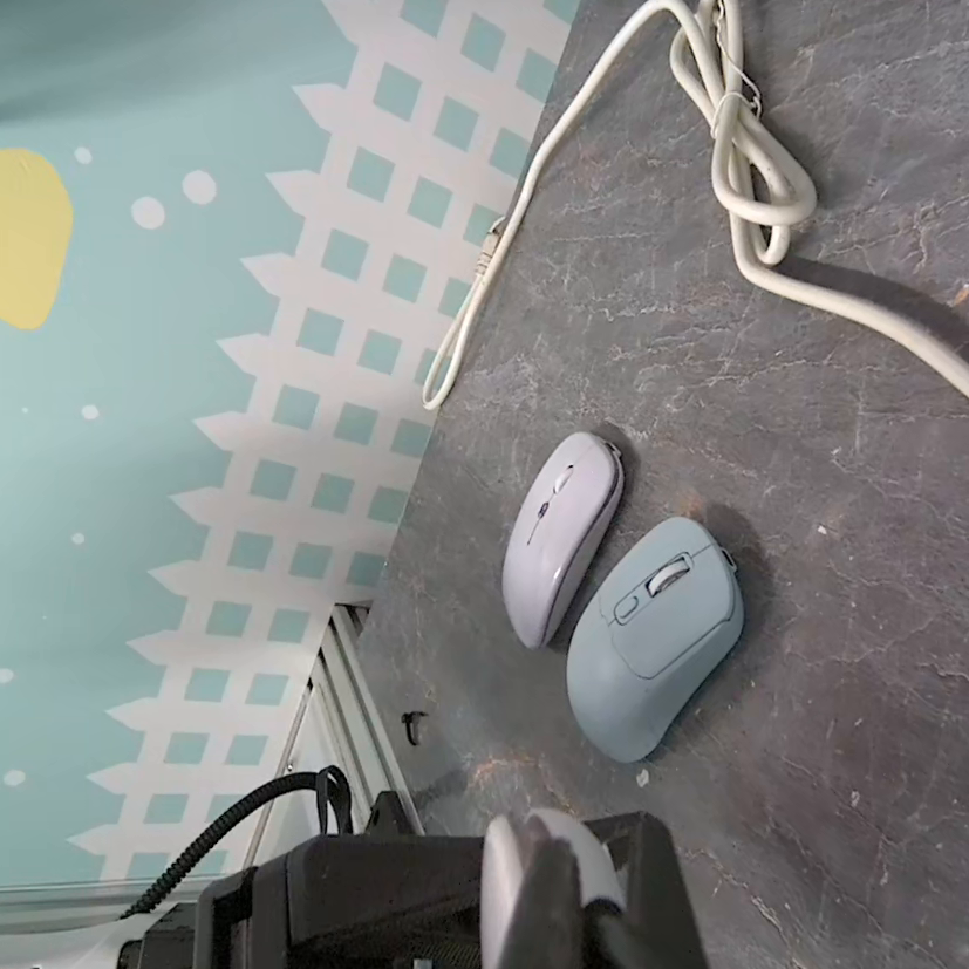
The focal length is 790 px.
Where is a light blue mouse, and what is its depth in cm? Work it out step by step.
Pixel: (660, 626)
Edges: (580, 728), (718, 547)
Span in the image = sqrt((718 - 580)**2 + (728 - 547)**2) = 228 px
True span ~ 9.7 cm
Distance = focal length * true span / span in the image = 790 * 9.7 / 228 = 33.6 cm
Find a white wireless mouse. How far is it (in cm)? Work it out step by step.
Pixel: (574, 495)
Edges: (511, 623), (602, 439)
Span in the image = sqrt((602 - 511)**2 + (623 - 439)**2) = 205 px
True span ~ 10.6 cm
Distance = focal length * true span / span in the image = 790 * 10.6 / 205 = 40.8 cm
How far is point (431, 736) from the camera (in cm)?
50.9
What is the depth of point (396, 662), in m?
0.573
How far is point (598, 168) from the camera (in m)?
0.490
